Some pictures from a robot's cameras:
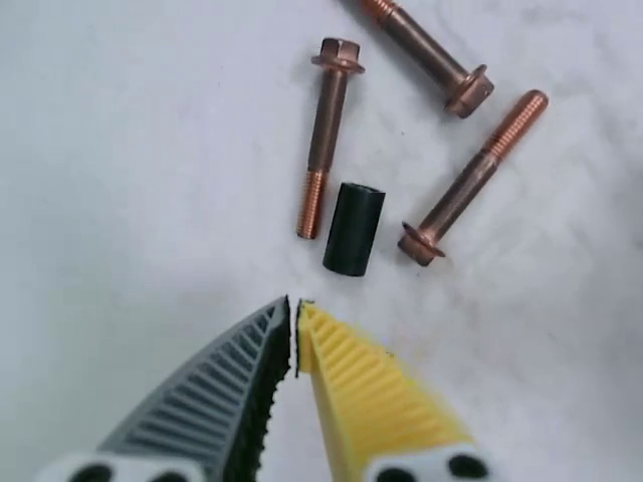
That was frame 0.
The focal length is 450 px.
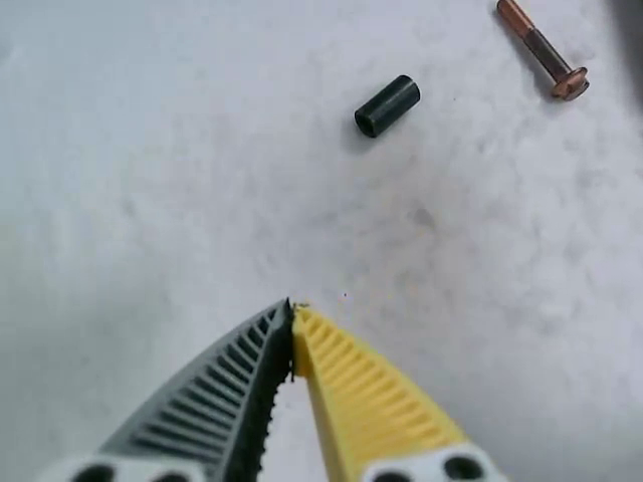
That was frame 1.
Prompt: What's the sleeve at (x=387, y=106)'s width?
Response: ~1.7 centimeters.

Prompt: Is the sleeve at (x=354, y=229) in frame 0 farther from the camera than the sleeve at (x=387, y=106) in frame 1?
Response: No.

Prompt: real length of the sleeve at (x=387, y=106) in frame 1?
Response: ~3.8 centimeters.

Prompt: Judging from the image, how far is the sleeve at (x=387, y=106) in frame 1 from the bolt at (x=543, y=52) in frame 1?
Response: ~10.2 centimeters.

